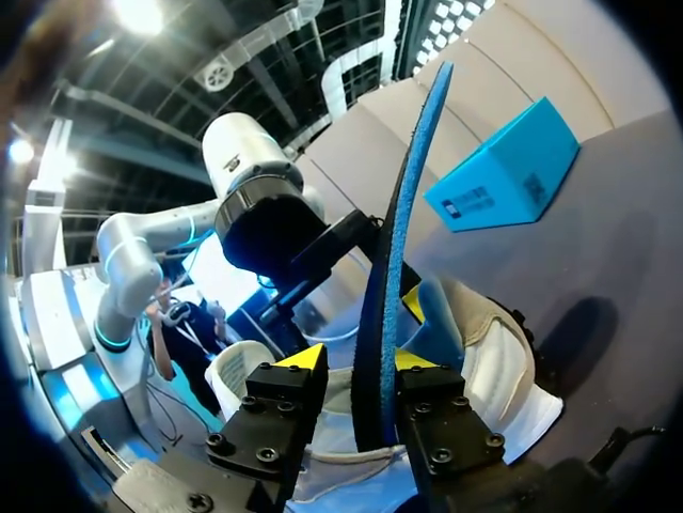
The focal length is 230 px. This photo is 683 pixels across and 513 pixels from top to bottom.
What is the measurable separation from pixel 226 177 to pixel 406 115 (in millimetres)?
1940

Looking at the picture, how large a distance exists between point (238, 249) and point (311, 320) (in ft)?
7.132

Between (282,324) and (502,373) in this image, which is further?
(282,324)

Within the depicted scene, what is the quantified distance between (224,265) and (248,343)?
1.827 meters

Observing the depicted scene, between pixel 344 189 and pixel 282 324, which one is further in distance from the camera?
pixel 344 189

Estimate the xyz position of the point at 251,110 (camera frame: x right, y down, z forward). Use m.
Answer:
(-2.180, -3.156, 3.493)

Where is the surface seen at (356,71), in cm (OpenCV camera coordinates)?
(0.8, -439.9, 376.3)

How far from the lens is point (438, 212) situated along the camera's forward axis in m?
0.610

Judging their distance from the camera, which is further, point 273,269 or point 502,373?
point 273,269

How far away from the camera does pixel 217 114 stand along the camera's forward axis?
308.0 centimetres

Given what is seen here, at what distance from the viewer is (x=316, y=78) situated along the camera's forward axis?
3.669 m

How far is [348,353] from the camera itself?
0.463 metres

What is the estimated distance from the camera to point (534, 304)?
6.77 inches

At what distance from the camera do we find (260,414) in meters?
0.061

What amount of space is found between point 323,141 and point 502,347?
2.049 metres

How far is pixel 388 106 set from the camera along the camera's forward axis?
160.2 cm

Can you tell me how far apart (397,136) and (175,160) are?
14.060 ft

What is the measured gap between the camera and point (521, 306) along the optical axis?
187 mm

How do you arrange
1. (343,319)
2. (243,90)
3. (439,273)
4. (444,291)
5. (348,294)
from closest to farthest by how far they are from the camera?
(444,291)
(439,273)
(343,319)
(348,294)
(243,90)

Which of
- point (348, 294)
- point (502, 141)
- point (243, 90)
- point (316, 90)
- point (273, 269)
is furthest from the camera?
point (316, 90)

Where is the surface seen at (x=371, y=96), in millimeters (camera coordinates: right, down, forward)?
(135, -1464, 1585)

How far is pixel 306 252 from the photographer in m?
0.172

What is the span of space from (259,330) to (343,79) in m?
5.219
